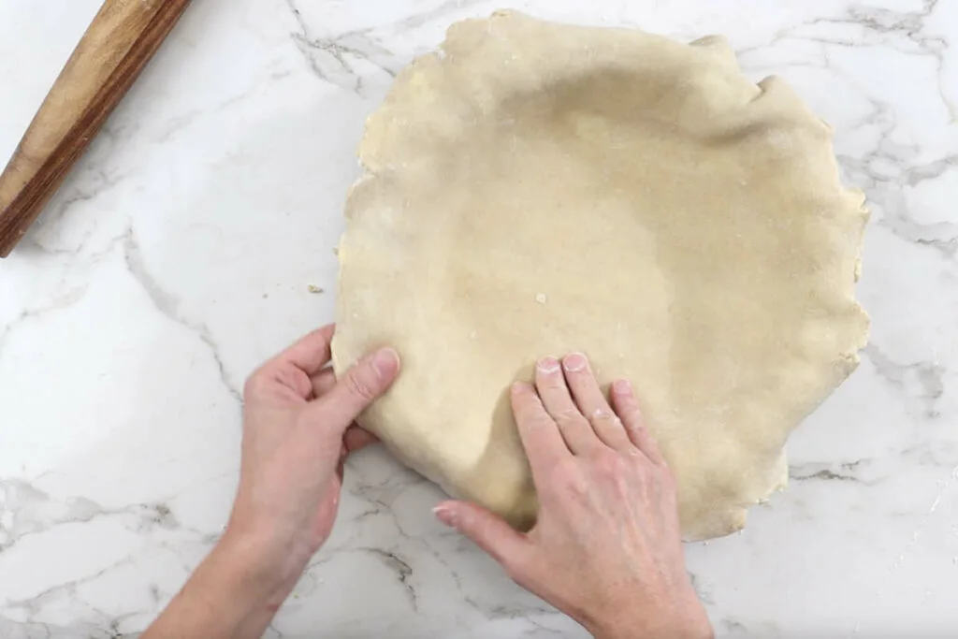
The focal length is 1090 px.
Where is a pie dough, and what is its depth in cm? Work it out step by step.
Pixel: (598, 254)
Opposite edges: (349, 196), (866, 323)
Size in pixels = sqrt((866 - 349)^2 + (323 - 196)^2) = 532 px
Real size: about 31.0 cm
Depth = focal length * real size / size in pixels = 1090 * 31.0 / 532 = 63.5 cm
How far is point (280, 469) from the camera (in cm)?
63.1
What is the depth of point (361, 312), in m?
0.607
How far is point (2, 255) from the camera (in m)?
0.705
